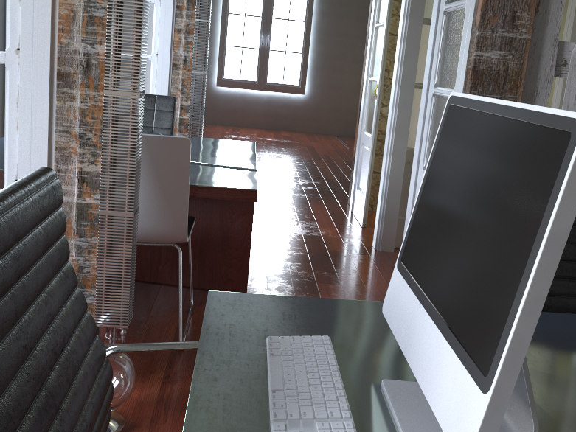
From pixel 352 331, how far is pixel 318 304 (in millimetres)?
143

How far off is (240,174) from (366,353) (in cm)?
218

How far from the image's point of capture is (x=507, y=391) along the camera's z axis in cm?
72

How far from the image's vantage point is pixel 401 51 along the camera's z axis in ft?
14.0

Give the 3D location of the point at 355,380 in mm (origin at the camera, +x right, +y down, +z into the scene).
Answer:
(112, 272, 1095)

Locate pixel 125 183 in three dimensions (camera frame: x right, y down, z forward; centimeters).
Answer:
(-54, -11, 216)

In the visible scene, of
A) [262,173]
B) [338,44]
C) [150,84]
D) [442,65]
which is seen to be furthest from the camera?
[338,44]

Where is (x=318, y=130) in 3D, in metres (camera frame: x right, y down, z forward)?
(0.57, -1.56, 11.88)

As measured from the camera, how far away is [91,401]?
3.66ft

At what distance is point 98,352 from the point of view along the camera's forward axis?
3.97 feet

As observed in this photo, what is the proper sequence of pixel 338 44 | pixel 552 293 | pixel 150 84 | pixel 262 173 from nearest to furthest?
pixel 552 293 < pixel 150 84 < pixel 262 173 < pixel 338 44

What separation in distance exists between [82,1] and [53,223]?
3.93 ft

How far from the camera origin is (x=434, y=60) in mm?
3482

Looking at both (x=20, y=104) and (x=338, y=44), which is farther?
(x=338, y=44)

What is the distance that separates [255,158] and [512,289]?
3205 mm

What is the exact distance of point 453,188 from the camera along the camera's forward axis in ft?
3.26

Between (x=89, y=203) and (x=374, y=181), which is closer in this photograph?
(x=89, y=203)

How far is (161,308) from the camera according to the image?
127 inches

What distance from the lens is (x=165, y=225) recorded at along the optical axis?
2.67 meters

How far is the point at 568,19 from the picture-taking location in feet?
14.5

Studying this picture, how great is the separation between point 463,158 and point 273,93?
10920 mm

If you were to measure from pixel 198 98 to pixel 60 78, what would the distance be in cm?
317

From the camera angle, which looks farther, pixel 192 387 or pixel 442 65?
pixel 442 65
